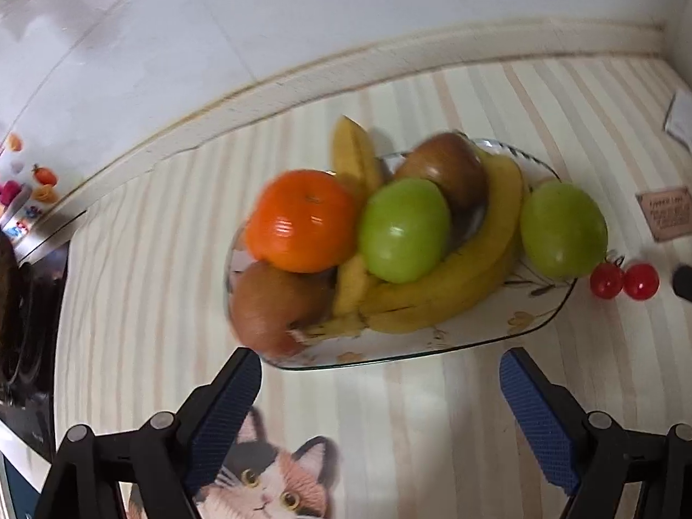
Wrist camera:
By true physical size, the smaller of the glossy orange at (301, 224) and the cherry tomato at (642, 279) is the cherry tomato.
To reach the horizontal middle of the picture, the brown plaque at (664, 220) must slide left.
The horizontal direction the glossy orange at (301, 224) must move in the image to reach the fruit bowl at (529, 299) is right.
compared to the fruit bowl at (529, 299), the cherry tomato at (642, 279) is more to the right in this shot.
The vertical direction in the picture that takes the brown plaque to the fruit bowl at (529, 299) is down.
